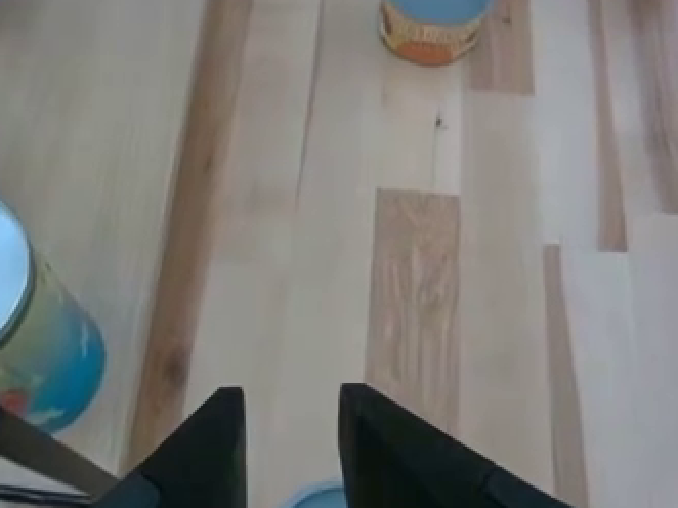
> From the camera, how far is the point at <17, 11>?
Around 14.6 in
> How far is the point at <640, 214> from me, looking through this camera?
Around 15.6 in
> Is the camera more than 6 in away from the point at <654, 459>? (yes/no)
Yes
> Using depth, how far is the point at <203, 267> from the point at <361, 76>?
Around 6.3 in
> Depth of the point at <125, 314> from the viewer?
Around 11.6 in
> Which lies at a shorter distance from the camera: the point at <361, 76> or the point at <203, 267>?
The point at <203, 267>
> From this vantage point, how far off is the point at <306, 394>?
Around 13.0 in
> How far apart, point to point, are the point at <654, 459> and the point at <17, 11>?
Around 16.3 in
